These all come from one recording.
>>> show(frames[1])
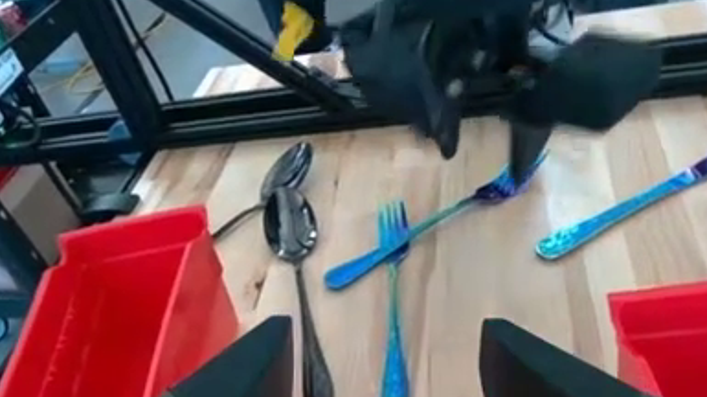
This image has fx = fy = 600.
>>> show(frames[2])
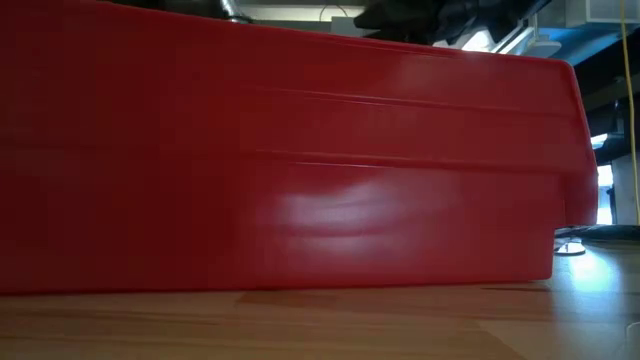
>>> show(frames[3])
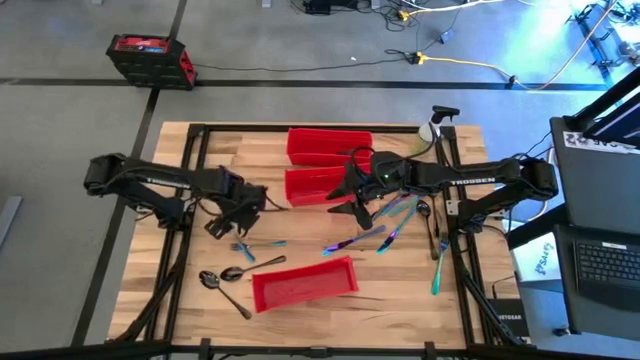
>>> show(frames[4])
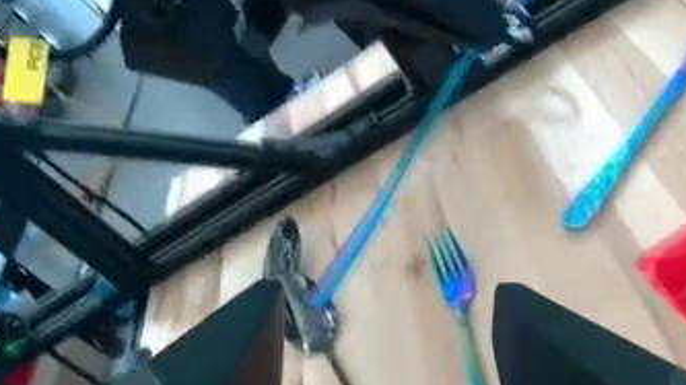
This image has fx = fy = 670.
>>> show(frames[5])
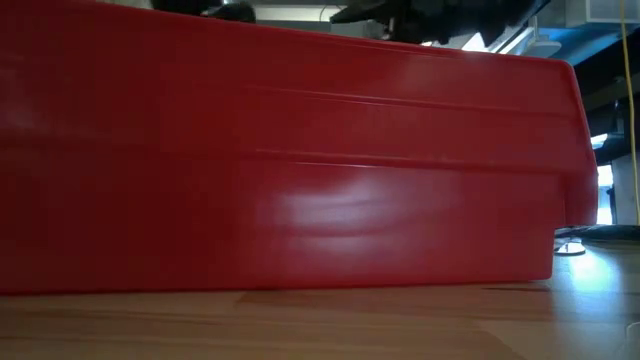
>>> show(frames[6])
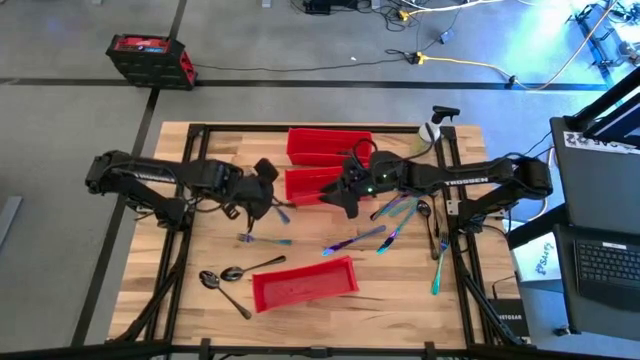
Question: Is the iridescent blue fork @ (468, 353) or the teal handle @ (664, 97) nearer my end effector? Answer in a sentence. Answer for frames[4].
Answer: Between the iridescent blue fork @ (468, 353) and the teal handle @ (664, 97), the closer to the fingers is the iridescent blue fork.

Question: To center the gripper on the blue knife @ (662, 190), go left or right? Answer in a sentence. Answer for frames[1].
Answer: To reach the blue knife @ (662, 190), the hand has to go right.

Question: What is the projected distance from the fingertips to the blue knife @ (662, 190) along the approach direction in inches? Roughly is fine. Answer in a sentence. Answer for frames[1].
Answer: Moving straight along its axis, the tool tip reaches the level of the blue knife @ (662, 190) after 13 inches.

